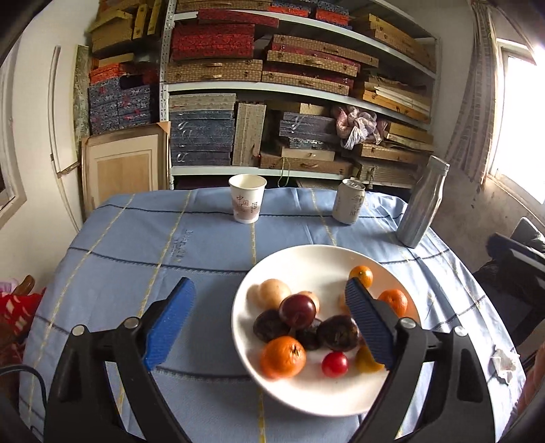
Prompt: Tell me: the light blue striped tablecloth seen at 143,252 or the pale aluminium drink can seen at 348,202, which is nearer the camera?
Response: The light blue striped tablecloth

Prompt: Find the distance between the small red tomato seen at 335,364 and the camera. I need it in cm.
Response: Approx. 17.5 cm

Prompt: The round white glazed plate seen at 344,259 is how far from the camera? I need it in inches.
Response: Approx. 12.8 in

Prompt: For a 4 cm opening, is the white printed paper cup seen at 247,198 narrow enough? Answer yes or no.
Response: No

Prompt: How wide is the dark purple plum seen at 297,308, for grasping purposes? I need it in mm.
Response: Approx. 40 mm

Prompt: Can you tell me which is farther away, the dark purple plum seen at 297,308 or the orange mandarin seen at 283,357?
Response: The dark purple plum

